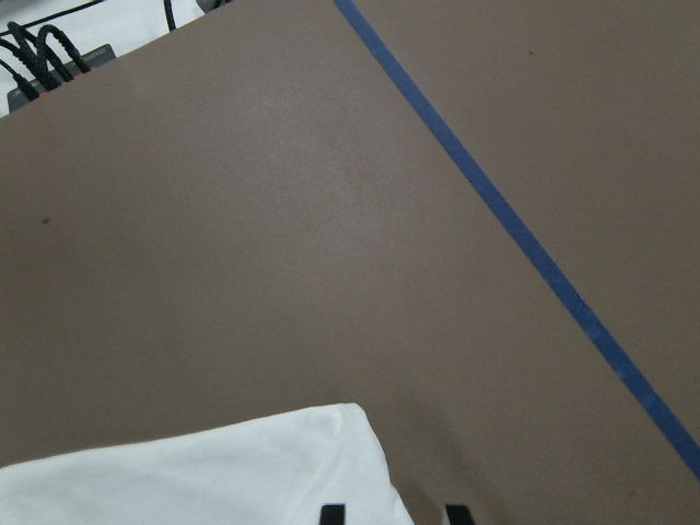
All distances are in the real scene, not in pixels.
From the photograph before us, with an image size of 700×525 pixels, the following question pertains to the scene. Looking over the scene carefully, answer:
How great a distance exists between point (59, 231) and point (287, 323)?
0.453 feet

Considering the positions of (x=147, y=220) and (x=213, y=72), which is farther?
(x=213, y=72)

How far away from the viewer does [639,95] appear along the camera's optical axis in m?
0.291

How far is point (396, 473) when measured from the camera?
232mm

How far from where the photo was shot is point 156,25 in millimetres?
386

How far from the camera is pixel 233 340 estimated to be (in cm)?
25.4

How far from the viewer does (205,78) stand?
1.009ft

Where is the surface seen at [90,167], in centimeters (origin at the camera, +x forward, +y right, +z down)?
(29.0, -15.0, -5.3)

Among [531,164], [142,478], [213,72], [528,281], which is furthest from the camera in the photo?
[213,72]

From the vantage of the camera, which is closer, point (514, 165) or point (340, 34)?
point (514, 165)

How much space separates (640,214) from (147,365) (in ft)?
0.875

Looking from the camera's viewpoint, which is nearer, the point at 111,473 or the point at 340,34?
the point at 111,473

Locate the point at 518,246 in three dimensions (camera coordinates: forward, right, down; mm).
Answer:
(265, 88, -7)

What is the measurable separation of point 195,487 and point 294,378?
0.214 ft

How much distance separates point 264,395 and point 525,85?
0.746 ft

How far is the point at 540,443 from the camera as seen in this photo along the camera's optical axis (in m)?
0.233

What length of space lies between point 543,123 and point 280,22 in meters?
0.173

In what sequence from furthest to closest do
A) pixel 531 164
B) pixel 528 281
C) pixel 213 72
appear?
pixel 213 72 → pixel 531 164 → pixel 528 281

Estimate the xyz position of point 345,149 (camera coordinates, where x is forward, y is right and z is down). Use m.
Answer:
(0.288, -0.004, -0.064)

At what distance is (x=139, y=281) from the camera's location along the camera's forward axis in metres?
0.267

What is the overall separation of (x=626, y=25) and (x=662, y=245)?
0.144m

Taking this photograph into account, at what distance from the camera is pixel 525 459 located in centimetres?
23.1

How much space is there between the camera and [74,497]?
232mm
